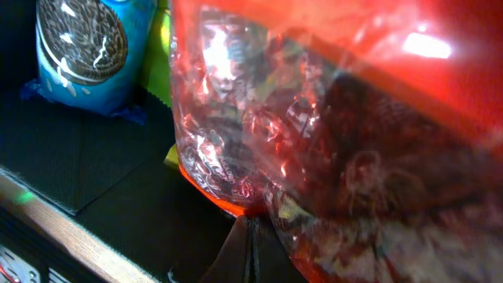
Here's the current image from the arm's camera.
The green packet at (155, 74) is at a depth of 14 cm.
